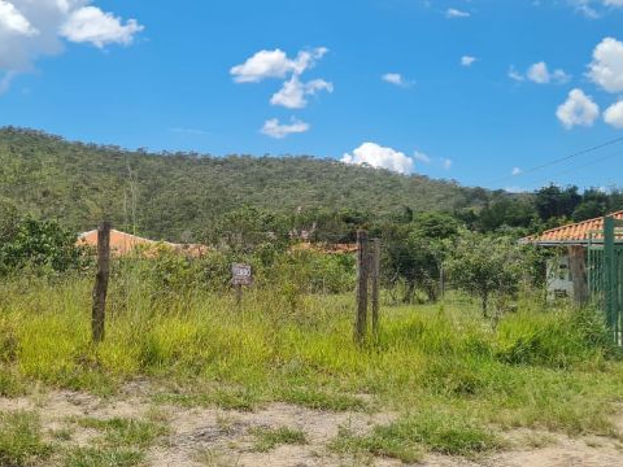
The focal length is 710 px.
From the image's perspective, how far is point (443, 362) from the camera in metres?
7.63

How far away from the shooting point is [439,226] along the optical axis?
41505 millimetres

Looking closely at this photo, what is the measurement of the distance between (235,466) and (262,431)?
0.86 metres

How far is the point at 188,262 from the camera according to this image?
518 inches

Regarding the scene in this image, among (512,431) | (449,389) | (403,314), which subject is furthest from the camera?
(403,314)

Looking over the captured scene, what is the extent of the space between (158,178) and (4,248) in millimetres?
38496

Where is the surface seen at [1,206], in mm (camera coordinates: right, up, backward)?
(-9905, 854, -21792)

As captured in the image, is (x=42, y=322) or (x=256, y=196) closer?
(x=42, y=322)

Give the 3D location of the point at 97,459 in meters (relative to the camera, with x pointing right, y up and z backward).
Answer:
(-1.31, -1.40, -4.25)

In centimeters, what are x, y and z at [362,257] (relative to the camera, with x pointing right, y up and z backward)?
(60, -29, -856)

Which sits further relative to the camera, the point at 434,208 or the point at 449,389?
the point at 434,208

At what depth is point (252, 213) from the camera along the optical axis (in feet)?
94.1

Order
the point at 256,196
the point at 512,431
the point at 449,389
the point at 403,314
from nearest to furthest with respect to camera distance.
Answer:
the point at 512,431 → the point at 449,389 → the point at 403,314 → the point at 256,196

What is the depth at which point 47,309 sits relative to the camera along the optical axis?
753 centimetres

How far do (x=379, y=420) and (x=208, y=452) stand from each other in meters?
1.72

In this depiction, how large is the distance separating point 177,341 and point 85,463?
3.30 metres

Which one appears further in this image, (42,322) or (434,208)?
(434,208)

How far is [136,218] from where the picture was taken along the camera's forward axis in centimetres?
918

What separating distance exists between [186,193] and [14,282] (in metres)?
40.5

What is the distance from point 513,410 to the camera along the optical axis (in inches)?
248

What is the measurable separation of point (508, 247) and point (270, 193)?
48.6 meters

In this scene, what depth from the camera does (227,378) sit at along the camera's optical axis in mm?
6956

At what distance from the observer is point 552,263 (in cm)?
1594
